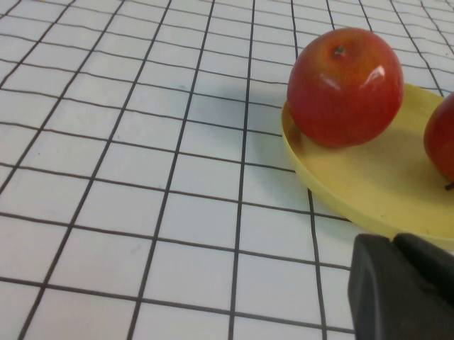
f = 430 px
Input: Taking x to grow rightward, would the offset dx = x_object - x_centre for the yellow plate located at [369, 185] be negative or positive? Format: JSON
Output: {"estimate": "positive"}
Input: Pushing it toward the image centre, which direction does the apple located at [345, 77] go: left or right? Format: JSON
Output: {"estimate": "left"}
